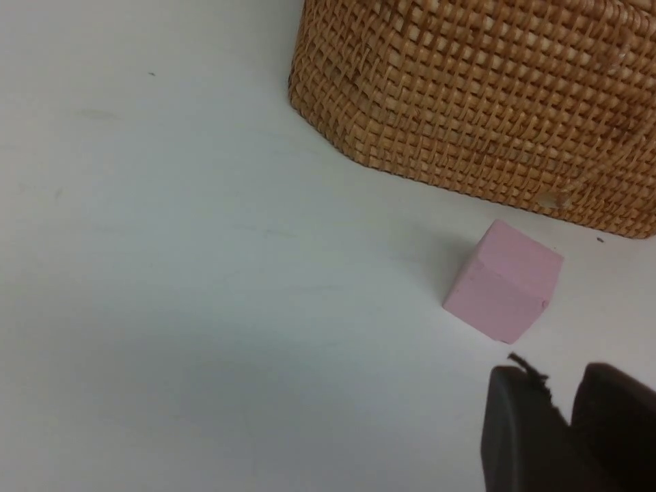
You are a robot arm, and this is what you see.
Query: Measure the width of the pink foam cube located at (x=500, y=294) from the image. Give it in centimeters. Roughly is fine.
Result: 4 cm
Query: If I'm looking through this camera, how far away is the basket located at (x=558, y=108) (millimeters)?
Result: 301 mm
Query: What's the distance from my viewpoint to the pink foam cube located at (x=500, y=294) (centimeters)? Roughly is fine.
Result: 26 cm
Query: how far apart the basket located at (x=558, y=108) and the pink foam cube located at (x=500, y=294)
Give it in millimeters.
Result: 107 mm
